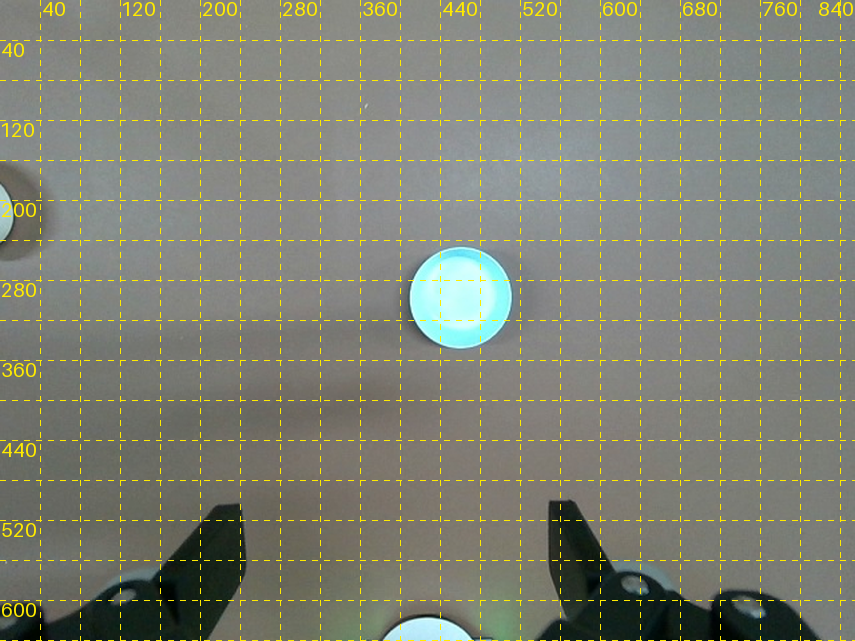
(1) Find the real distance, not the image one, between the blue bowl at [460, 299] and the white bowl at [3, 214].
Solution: Best guess: 0.559 m.
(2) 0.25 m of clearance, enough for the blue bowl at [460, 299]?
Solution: Yes.
